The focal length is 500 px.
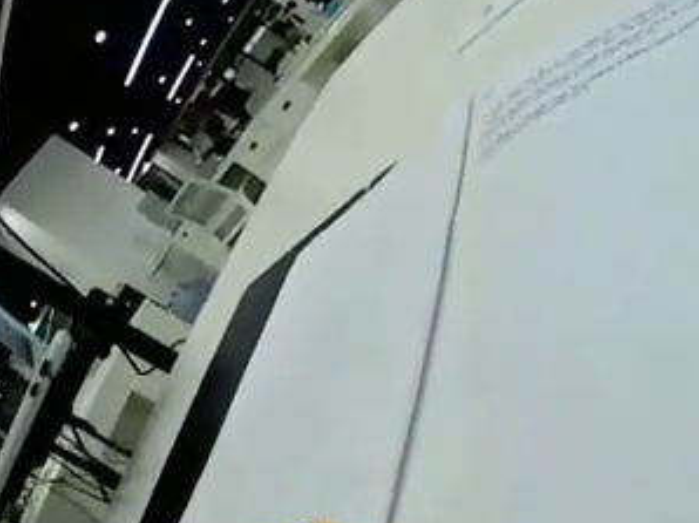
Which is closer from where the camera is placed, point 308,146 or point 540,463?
point 540,463

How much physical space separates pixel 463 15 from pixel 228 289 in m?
0.380

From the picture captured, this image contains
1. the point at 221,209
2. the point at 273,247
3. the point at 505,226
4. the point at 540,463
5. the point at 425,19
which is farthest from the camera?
the point at 221,209

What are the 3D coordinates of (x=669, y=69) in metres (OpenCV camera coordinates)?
(0.099, -0.061, 0.121)

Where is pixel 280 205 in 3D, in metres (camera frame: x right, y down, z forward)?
(-0.080, -0.066, 0.572)

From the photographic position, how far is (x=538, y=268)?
128 millimetres

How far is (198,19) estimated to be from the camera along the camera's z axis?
523.9 centimetres

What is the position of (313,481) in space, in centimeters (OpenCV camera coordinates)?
(-1.1, 7.4, 15.6)

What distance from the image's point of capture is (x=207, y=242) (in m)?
3.463

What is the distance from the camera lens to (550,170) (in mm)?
149

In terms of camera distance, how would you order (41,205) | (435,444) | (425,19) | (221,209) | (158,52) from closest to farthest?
(435,444) → (425,19) → (221,209) → (41,205) → (158,52)

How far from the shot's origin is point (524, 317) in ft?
0.398

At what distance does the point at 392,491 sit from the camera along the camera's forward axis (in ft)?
0.395

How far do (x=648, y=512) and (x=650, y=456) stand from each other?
0.034 ft

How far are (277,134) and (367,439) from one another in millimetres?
2688

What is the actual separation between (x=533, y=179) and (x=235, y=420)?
20.2 centimetres

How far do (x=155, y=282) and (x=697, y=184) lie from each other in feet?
14.034

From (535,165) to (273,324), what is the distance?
0.680 feet

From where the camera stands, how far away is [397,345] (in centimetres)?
16.7

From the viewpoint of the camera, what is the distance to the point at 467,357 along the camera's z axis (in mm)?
131

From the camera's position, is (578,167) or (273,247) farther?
(273,247)

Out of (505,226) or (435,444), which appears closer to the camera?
(435,444)

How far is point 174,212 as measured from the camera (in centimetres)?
331.2
